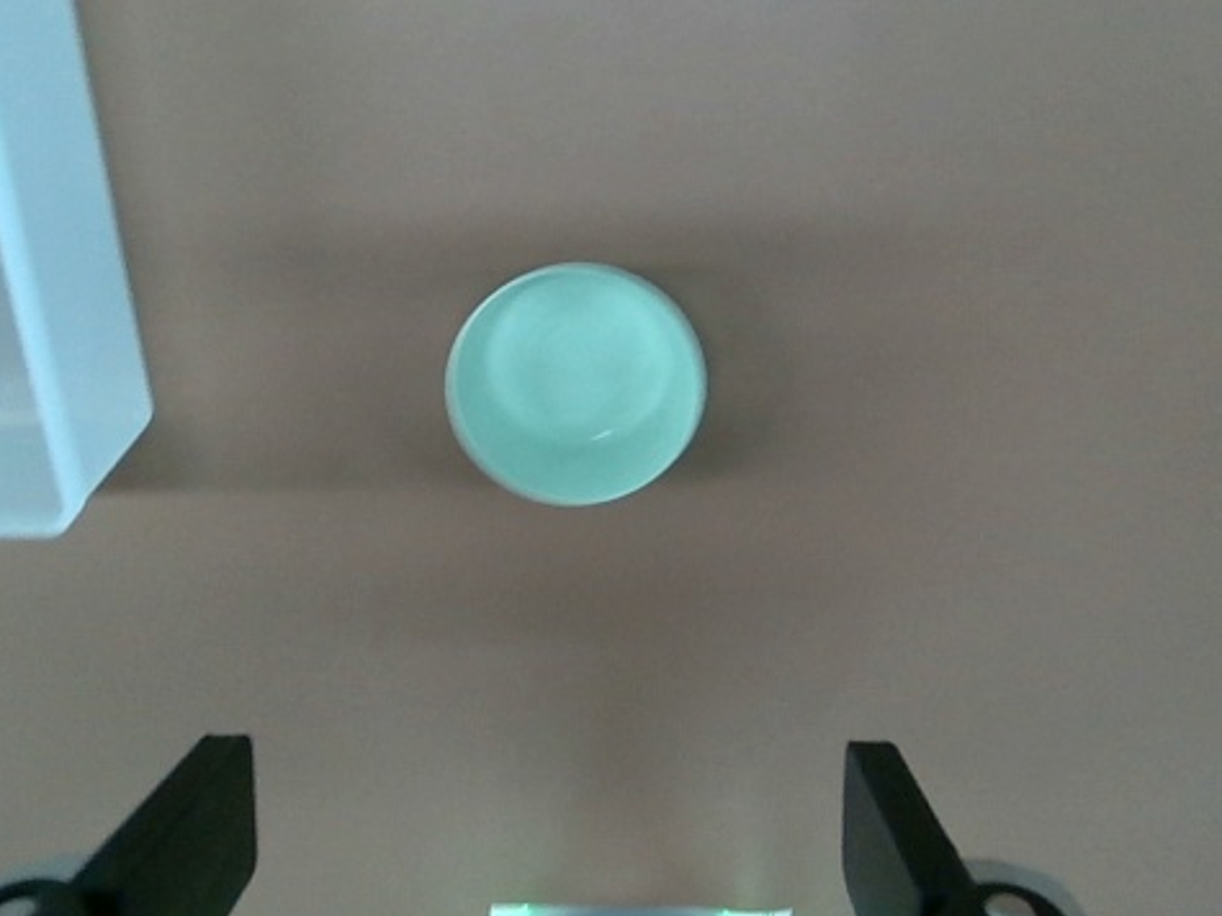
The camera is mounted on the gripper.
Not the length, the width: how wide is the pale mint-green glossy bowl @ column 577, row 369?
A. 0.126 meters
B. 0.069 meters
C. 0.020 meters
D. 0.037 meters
A.
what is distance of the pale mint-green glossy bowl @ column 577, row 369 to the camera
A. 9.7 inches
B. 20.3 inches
B.
